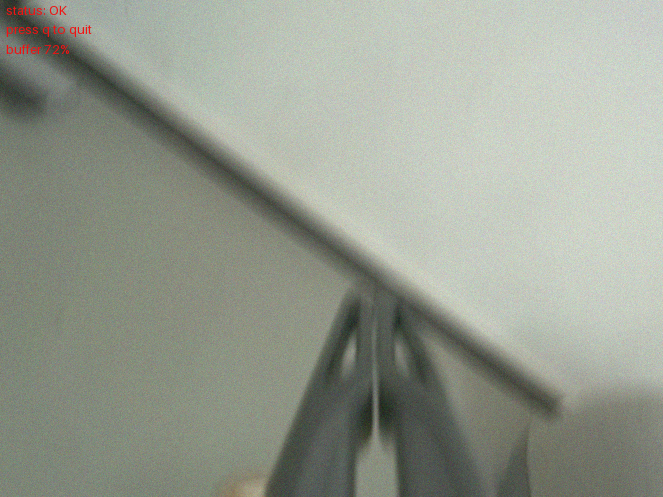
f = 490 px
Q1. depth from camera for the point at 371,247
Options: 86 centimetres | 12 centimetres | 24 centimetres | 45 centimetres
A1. 86 centimetres

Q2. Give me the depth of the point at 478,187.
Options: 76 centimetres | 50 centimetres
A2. 76 centimetres

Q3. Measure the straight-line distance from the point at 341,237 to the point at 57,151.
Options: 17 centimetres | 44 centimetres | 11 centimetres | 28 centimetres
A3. 44 centimetres

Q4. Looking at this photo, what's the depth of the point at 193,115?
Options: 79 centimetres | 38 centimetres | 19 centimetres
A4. 79 centimetres

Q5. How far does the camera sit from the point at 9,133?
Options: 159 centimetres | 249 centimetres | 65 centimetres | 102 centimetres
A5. 65 centimetres

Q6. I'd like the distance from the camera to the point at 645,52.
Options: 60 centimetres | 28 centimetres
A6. 60 centimetres

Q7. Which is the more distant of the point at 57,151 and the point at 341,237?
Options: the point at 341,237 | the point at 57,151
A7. the point at 341,237

